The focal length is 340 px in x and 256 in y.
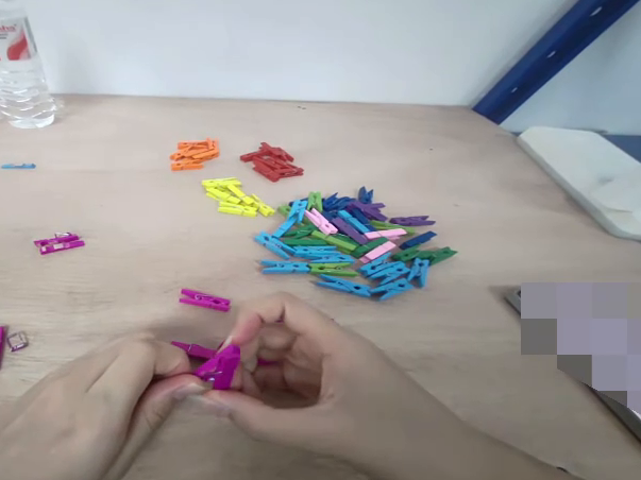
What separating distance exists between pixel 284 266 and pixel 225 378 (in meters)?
0.134

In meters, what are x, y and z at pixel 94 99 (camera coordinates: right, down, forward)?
(-0.300, -0.268, 0.392)

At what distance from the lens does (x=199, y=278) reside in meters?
0.254

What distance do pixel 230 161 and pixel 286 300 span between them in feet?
0.825

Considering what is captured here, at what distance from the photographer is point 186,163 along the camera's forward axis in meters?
0.343

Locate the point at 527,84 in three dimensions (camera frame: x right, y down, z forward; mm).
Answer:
(264, -292, 624)

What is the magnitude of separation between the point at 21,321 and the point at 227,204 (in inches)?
8.37

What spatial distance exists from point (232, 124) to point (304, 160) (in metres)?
0.116

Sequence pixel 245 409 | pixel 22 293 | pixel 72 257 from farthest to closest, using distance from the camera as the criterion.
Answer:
pixel 72 257
pixel 22 293
pixel 245 409

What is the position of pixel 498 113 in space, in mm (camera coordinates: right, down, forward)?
(249, -261, 673)

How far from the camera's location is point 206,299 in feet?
0.779

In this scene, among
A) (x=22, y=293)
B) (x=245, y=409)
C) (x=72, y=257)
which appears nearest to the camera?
(x=245, y=409)

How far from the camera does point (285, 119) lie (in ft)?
1.566

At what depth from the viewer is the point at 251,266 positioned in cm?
27.9

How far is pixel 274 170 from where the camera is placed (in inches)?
14.79

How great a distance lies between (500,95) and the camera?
63.8 cm

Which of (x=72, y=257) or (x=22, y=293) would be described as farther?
(x=72, y=257)

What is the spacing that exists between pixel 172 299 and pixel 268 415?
0.373 ft

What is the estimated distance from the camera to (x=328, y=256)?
307 mm

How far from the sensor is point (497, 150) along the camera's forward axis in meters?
0.559

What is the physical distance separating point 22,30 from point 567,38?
637 millimetres
